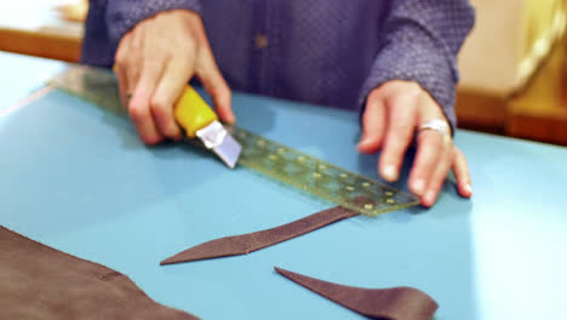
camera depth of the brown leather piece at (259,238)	65.2 cm.
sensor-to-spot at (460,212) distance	69.7 cm.
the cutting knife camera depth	78.3 cm.
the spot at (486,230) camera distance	67.0 cm.
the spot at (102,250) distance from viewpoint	63.6 cm.
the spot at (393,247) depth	65.0 cm.
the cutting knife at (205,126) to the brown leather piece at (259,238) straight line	17.2 cm.
